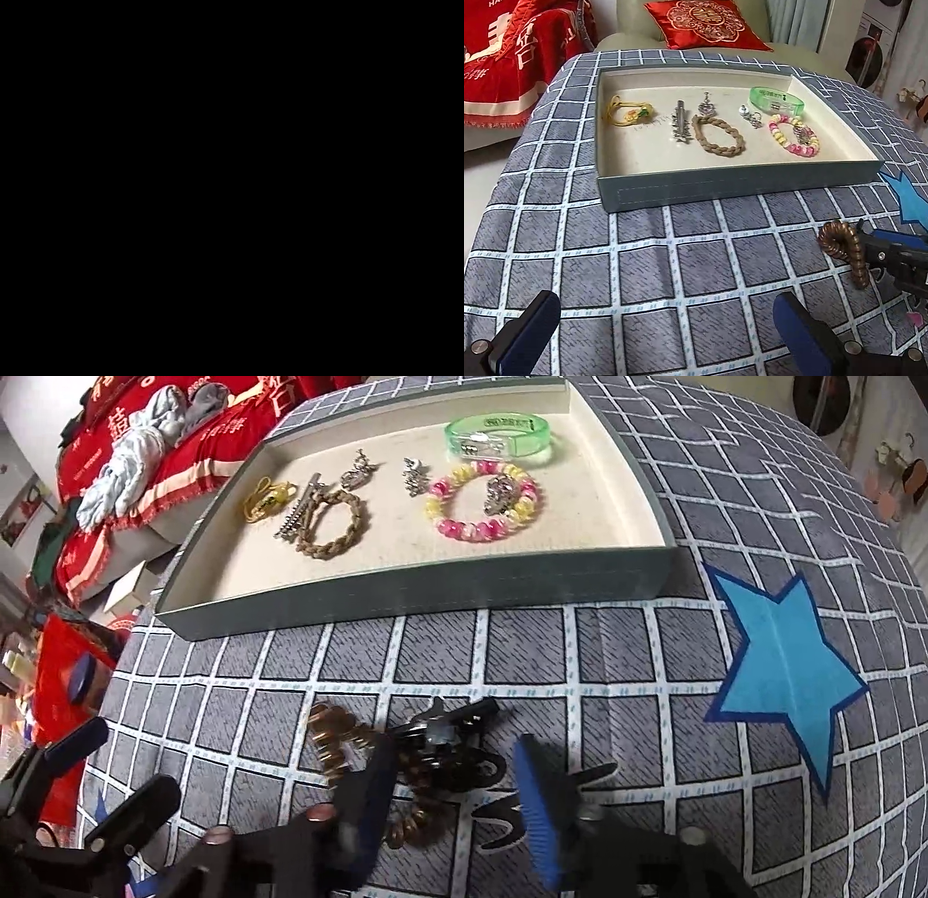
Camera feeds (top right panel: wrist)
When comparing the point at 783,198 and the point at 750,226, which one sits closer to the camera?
the point at 750,226

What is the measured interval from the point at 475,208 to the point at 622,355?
3.570 feet

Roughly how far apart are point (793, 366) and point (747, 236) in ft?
0.314

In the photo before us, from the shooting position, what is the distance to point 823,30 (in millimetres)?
1043

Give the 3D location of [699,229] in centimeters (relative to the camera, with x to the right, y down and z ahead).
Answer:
(0.3, 2.9, 17.7)

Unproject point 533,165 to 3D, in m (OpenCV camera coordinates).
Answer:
(-0.147, -0.025, 0.199)

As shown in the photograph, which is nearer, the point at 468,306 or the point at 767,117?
the point at 468,306

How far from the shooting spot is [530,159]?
0.203m

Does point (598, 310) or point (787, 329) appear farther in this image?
point (598, 310)

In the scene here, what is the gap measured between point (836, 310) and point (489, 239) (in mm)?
257

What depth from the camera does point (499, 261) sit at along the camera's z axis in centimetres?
13.3

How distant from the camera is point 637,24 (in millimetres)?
954

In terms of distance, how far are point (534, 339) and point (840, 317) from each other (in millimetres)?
181

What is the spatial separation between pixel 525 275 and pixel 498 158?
1.187 m

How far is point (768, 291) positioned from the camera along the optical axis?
0.492 feet

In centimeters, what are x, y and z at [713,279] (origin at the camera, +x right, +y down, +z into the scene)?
(1.2, 5.6, 15.2)

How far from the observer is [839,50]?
1.129m

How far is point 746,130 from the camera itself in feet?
0.882

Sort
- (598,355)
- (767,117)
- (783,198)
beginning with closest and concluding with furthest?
(598,355), (783,198), (767,117)

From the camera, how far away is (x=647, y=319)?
130 millimetres

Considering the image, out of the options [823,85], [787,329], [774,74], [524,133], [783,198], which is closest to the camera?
[787,329]

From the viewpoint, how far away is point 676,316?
0.132 m

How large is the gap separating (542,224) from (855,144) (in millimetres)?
340
